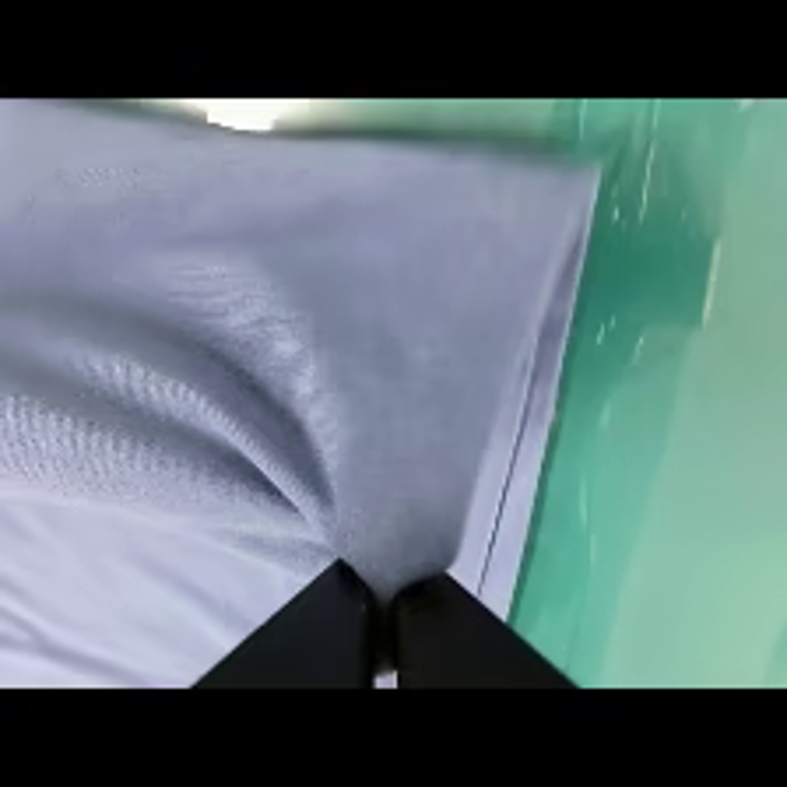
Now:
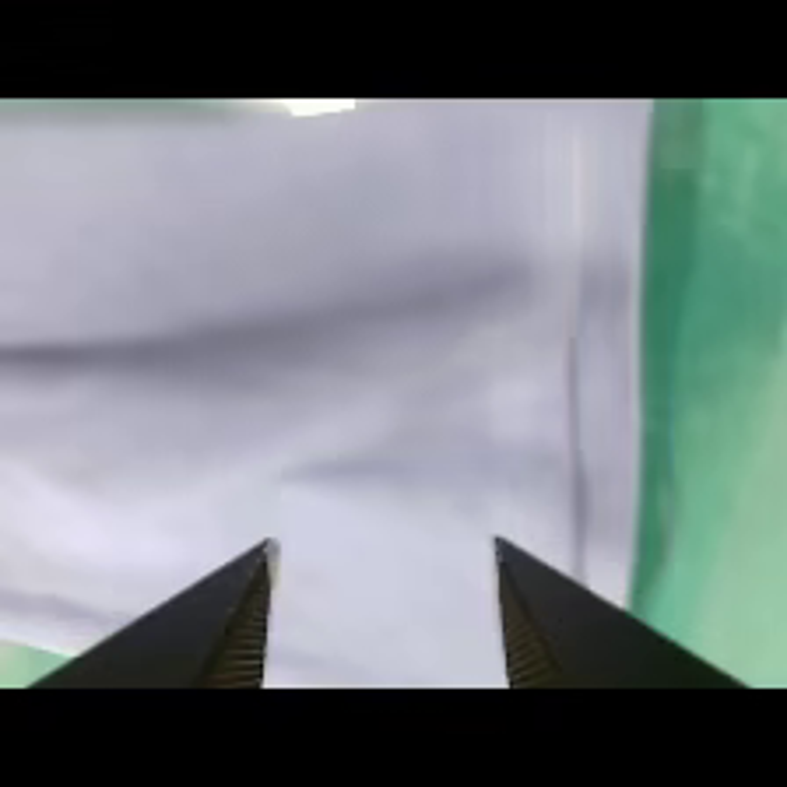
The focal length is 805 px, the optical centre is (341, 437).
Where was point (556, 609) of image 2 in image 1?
on the gripper
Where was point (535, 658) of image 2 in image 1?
on the gripper
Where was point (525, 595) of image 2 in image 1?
on the gripper
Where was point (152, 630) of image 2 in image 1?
on the gripper
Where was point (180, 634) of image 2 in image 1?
on the gripper
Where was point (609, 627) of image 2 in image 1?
on the gripper
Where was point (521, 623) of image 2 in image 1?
on the gripper
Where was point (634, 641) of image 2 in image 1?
on the gripper
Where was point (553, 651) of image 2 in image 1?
on the gripper
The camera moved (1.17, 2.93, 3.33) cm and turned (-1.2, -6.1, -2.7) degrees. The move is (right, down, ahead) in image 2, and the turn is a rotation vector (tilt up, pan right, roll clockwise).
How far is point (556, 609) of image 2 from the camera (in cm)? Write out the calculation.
In image 1: it moves with the camera, so can't triangulate
Estimated depth ≈ 15.2 cm
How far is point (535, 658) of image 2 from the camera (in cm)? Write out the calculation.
In image 1: it moves with the camera, so can't triangulate
Estimated depth ≈ 16.1 cm
